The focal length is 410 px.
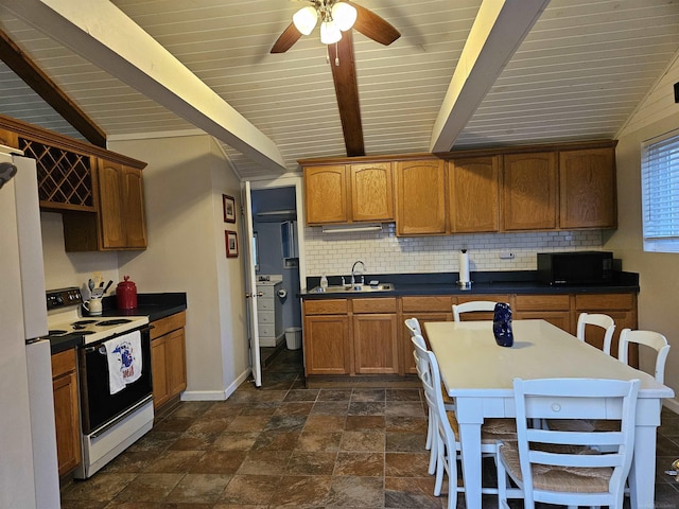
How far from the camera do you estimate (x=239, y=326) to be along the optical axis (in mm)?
4184

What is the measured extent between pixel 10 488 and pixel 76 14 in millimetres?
1768

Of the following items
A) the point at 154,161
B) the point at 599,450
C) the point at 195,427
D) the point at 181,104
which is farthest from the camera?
the point at 154,161

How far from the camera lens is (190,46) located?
2.84 meters

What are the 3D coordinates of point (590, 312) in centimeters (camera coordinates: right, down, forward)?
(224, 52, 362)

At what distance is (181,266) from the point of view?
373cm

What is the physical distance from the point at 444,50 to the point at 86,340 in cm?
307

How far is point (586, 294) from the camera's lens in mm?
3621

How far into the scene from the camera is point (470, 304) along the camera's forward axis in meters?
3.14

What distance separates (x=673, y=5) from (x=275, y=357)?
4.77m

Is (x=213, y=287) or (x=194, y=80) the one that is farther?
(x=213, y=287)

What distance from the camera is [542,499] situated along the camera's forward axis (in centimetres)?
152

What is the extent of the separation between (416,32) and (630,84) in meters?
1.86

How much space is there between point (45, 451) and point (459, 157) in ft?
12.5

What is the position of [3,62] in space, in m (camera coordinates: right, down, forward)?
(-2.33, -1.33, 2.81)

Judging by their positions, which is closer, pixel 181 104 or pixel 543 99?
pixel 181 104

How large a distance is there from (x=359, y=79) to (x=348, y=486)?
9.28ft

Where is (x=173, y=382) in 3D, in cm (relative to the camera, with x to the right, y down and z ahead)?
(-144, 111, 351)

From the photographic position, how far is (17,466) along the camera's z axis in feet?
4.96

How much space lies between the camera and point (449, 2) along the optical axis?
2549 mm

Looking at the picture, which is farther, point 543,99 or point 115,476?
point 543,99

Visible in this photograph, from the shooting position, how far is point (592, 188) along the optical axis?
152 inches

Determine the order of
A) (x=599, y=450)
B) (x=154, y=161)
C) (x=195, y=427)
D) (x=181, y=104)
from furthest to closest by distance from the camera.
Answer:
(x=154, y=161) → (x=195, y=427) → (x=181, y=104) → (x=599, y=450)
